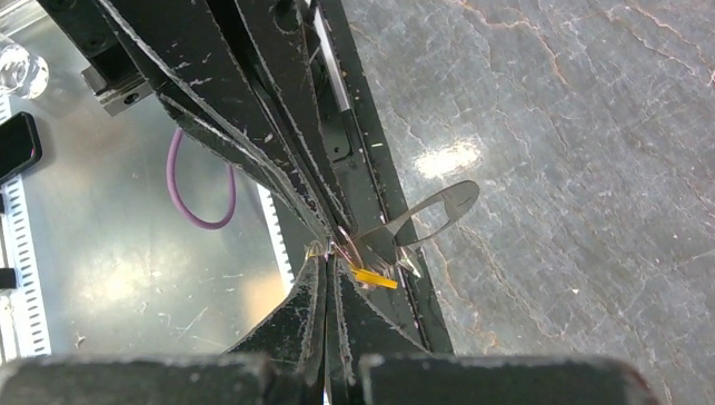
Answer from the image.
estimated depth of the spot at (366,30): 536 millimeters
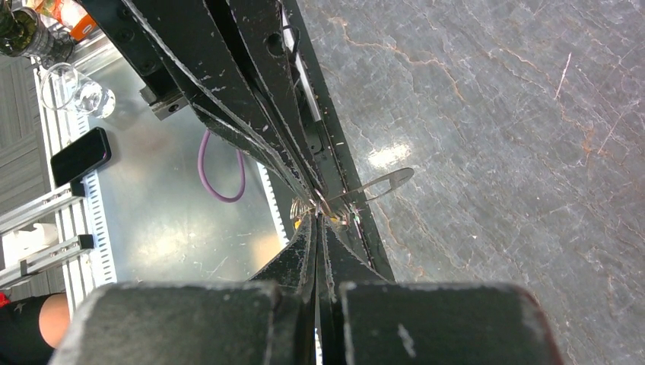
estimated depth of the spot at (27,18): 648 millimeters
